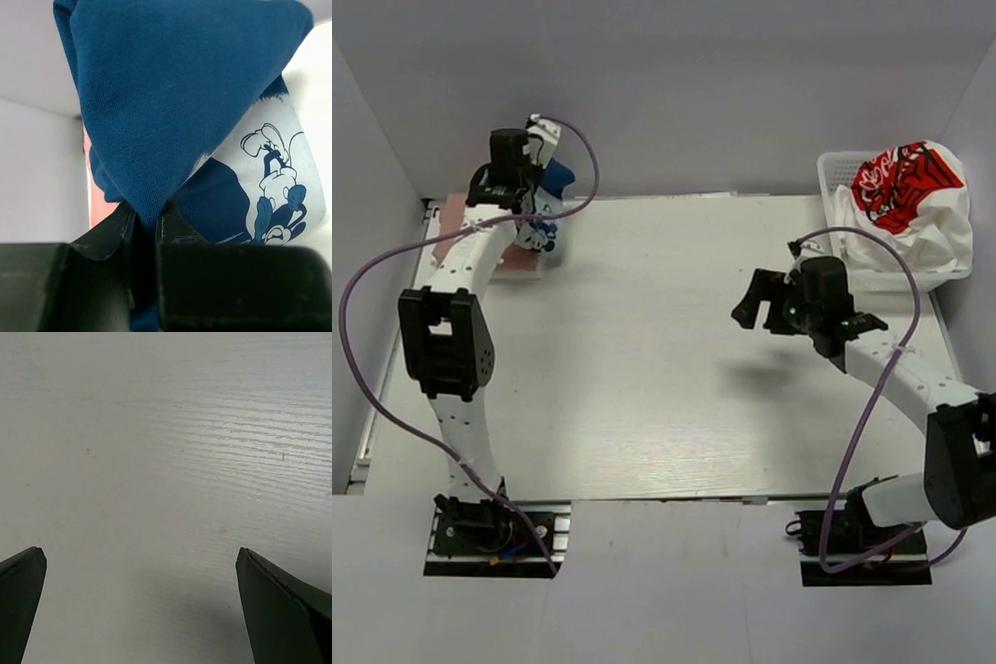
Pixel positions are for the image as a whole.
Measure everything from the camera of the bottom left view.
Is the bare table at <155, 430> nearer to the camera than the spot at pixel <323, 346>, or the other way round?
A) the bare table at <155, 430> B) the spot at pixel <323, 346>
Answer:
B
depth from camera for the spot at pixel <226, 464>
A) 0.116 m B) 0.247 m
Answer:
B
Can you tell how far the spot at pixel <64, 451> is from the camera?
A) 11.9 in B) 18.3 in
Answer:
A
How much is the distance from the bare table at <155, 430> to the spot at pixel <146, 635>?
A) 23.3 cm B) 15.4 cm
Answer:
B
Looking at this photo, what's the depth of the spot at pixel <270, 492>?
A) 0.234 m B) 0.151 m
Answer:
A
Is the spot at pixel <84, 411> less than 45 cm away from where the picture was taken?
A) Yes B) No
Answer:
A
